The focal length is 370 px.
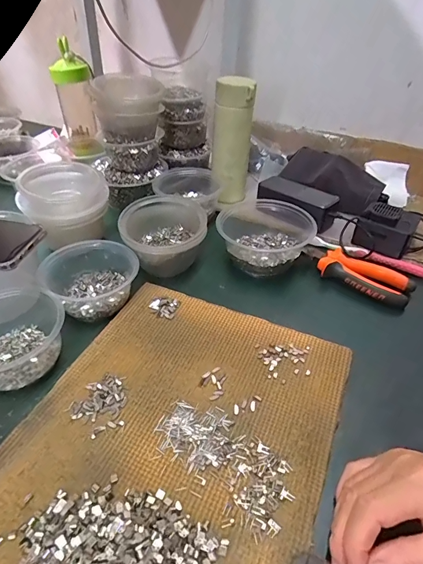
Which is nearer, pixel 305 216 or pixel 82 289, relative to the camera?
pixel 82 289

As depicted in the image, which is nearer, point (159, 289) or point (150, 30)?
point (159, 289)

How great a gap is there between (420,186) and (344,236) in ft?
0.926

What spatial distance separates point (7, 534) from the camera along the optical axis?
273 millimetres

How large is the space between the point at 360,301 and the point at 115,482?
37.3 cm

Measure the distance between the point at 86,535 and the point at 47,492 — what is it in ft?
0.195

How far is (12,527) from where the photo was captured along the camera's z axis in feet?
0.904

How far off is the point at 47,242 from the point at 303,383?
404 mm

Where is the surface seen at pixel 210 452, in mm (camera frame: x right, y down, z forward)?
(-1, 147, 315)

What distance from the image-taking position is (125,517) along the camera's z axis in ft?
0.869

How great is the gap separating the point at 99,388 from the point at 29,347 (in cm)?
9.7

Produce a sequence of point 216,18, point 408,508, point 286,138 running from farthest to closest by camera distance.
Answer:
point 286,138, point 216,18, point 408,508

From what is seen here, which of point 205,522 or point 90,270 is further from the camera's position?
point 90,270

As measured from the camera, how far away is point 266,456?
0.311 m

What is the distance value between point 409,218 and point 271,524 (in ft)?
1.523

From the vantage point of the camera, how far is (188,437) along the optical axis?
0.326 meters

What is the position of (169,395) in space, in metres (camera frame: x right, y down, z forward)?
(-0.042, 0.112, 0.362)

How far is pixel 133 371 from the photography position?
1.252 feet

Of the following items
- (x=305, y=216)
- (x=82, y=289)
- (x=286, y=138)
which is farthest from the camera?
(x=286, y=138)

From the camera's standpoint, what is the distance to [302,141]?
28.71 inches

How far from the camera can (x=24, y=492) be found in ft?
0.971

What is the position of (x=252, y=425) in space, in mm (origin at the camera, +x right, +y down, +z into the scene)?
(37, 132, 336)

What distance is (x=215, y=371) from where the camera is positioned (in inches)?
14.94
